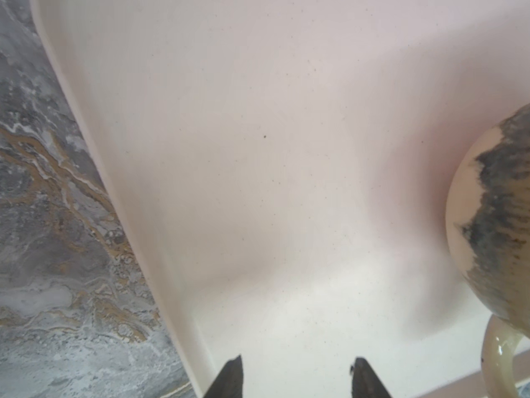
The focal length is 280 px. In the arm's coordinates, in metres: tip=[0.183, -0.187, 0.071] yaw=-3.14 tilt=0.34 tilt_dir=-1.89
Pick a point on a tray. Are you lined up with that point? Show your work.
Tray: pixel (285, 100)
Where the gripper would land: (282, 295)
Offset right in the picture ≈ 0.002 m
Offset up in the picture ≈ 0.094 m
Picture right, in the arm's axes = (cos(yaw), sin(yaw)) = (cos(-3.14), sin(-3.14)) = (-1.000, -0.002)
Picture up, in the arm's axes = (-sin(yaw), cos(yaw)) = (0.002, -1.000)
Move = offset right * picture right + offset up * picture up = 0.002 * (-1.000, -0.002) + 0.094 * (0.002, -1.000) = (-0.002, -0.094) m
Goal = tip + move = (0.183, -0.187) + (-0.002, -0.094) = (0.181, -0.281) m
Length of the move = sqrt((-0.002)^2 + (-0.094)^2) = 0.094 m
Lined up (within 0.02 m)? 0.094 >= 0.02, so no
